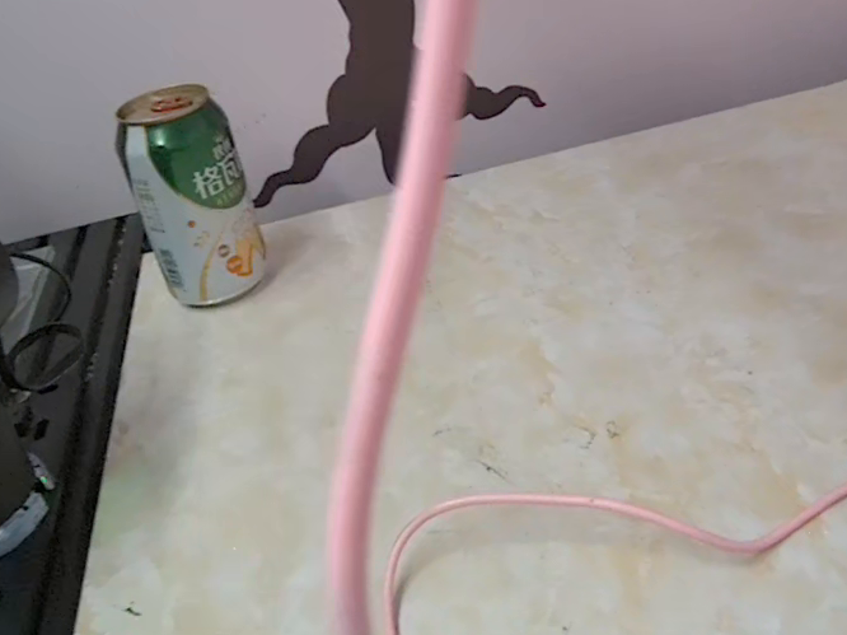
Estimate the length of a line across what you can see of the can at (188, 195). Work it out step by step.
Actual size ~ 6.1 cm
Edges: (140, 210), (245, 179)
Apparent size = sqrt((245 - 140)**2 + (210 - 179)**2) = 109 px
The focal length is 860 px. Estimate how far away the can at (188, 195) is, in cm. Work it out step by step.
Depth = focal length * actual size / apparent size = 860 * 6.1 / 109 = 48.1 cm
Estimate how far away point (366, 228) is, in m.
0.587
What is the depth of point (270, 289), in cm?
54.1
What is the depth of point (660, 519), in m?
0.344
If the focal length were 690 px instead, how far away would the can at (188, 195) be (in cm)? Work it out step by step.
Depth = focal length * actual size / apparent size = 690 * 6.1 / 109 = 38.6 cm
